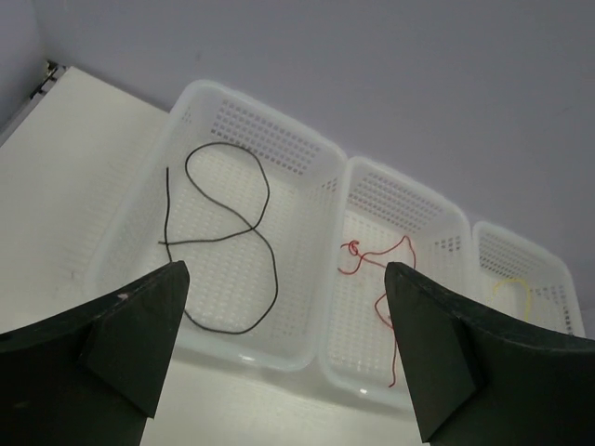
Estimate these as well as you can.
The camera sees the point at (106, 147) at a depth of 51.2 cm.
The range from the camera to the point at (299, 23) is 42.6 cm.
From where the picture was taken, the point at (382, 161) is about 58.8 cm away.
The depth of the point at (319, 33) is 43.2 cm.
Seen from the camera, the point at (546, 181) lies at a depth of 55.7 cm.
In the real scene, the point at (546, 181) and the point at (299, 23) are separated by 43.7 cm, point to point.
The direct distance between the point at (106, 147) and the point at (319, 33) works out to 33.0 cm.
